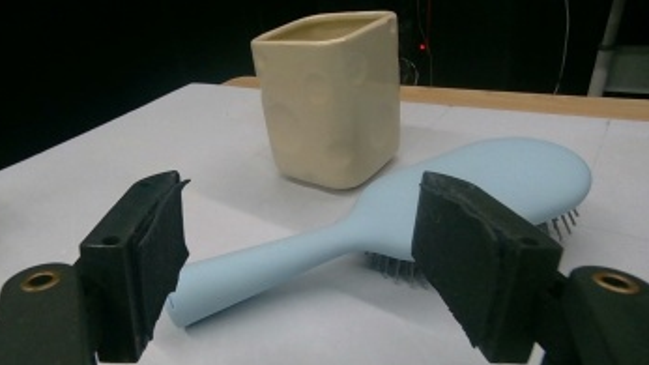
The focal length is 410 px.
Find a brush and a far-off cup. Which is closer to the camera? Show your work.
Brush: pixel (533, 175), depth ≈ 19.5 cm
Far-off cup: pixel (326, 64), depth ≈ 23.9 cm
Comparison: 19.5 < 23.9
Answer: brush
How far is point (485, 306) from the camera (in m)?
0.075
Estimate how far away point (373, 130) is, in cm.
27.5
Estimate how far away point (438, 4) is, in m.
1.624
